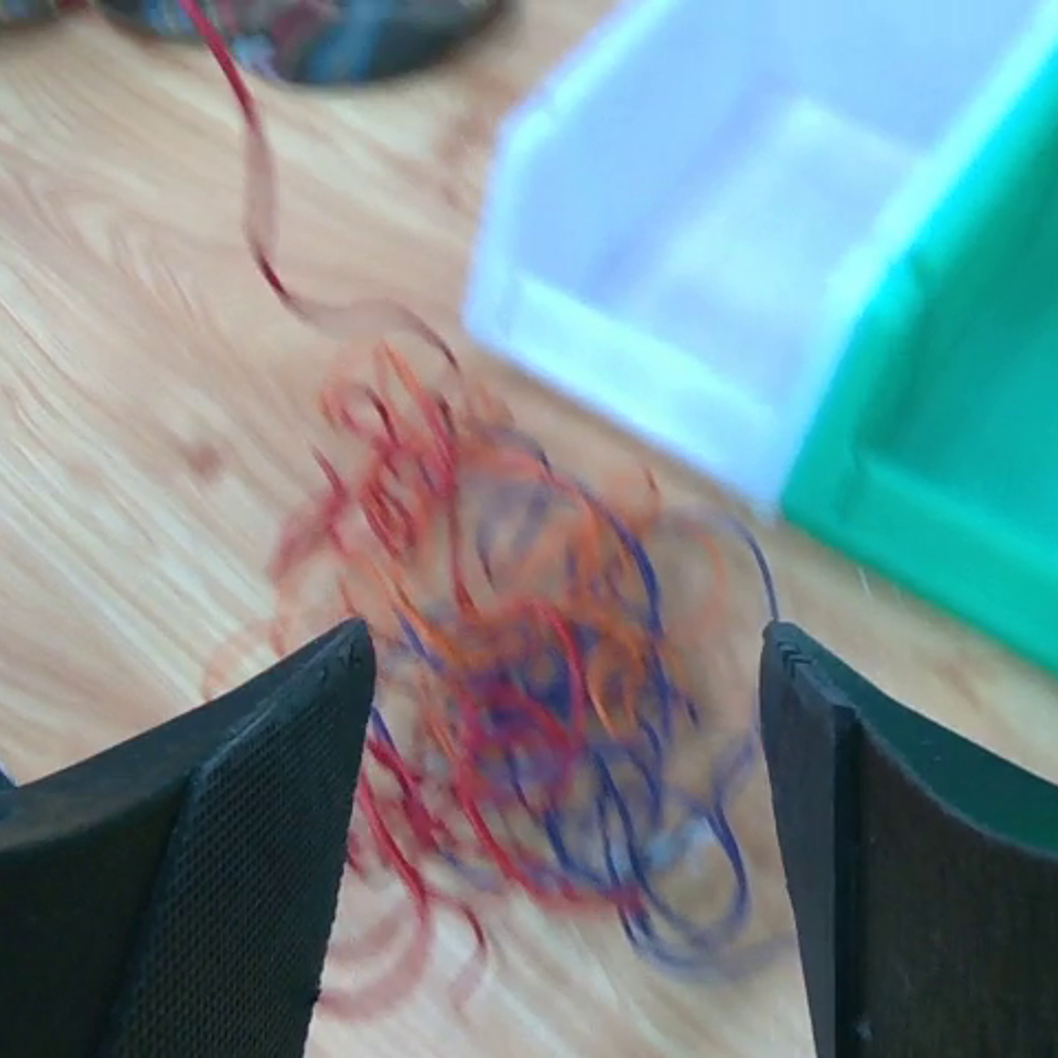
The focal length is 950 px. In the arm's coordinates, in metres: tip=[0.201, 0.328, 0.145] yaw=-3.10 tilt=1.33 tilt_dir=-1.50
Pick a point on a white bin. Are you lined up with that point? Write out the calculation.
White bin: at (735, 153)
Spot straight below the gripper: (647, 803)
Offset right in the image ≈ 0.039 m
Offset up in the image ≈ 0.240 m
Image right, in the arm's axes = (cos(yaw), sin(yaw)) = (cos(-3.10), sin(-3.10)) = (-0.999, -0.042)
Image up, in the arm's axes = (-sin(yaw), cos(yaw)) = (0.042, -0.999)
Move = offset right * image right + offset up * image up = 0.039 * (-0.999, -0.042) + 0.240 * (0.042, -0.999) = (-0.029, -0.241) m
Target = tip + move = (0.201, 0.328) + (-0.029, -0.241) = (0.172, 0.087) m
Length of the move = sqrt((-0.029)^2 + (-0.241)^2) = 0.243 m
Lined up (within 0.02 m)? 0.243 >= 0.02, so no
